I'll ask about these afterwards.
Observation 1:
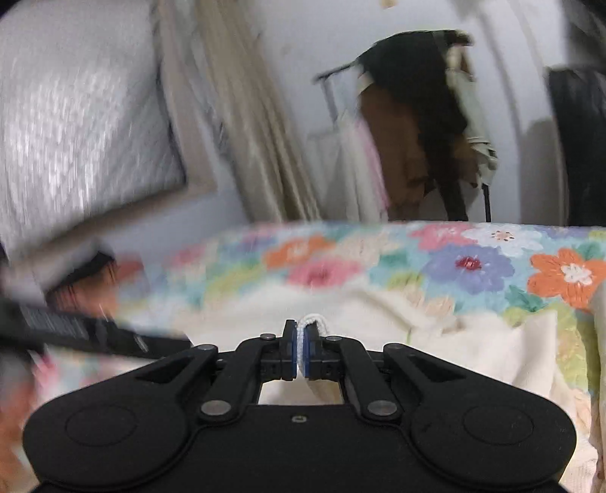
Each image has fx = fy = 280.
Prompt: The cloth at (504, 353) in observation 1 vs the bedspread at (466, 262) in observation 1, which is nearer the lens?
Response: The cloth.

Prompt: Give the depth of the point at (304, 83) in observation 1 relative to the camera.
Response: Approx. 132.3 cm.

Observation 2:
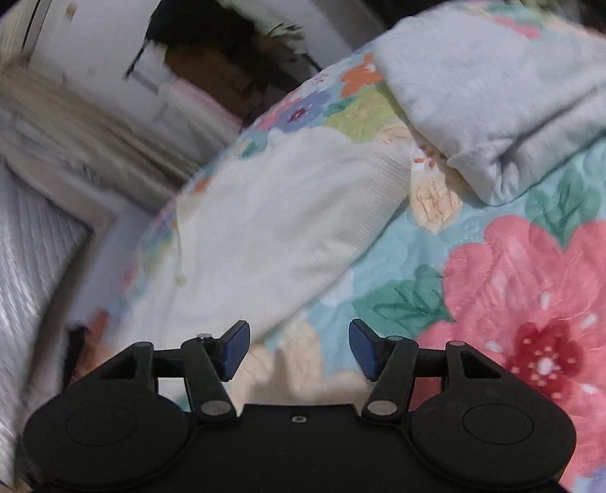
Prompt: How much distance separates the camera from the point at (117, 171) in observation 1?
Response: Approx. 101.8 cm.

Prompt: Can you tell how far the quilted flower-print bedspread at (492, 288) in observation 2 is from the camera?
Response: Approx. 11.6 cm.

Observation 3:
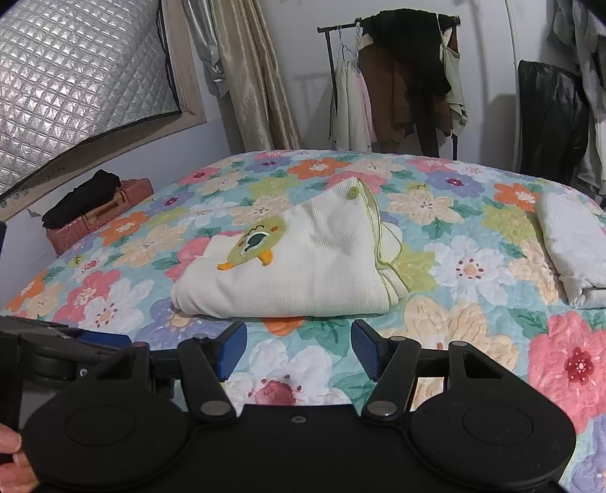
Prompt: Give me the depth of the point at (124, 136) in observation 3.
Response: Approx. 103.6 cm.

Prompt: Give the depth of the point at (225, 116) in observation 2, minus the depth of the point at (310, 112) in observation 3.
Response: -58.3 cm.

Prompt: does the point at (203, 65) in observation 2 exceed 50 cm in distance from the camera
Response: Yep.

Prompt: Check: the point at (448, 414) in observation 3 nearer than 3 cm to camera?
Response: Nope.

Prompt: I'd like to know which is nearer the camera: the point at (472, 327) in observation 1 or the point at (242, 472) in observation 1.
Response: The point at (242, 472) in observation 1.

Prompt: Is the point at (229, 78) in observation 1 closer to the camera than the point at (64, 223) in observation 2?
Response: Nope.

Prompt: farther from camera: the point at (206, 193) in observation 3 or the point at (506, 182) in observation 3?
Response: The point at (206, 193) in observation 3.

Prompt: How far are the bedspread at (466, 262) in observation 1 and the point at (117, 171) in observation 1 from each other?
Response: Approx. 130.6 cm.

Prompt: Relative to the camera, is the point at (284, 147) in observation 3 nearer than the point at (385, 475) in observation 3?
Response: Nope.

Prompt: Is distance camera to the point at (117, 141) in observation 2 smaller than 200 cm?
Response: Yep.

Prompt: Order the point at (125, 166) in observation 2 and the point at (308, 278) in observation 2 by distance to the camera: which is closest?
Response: The point at (308, 278) in observation 2.

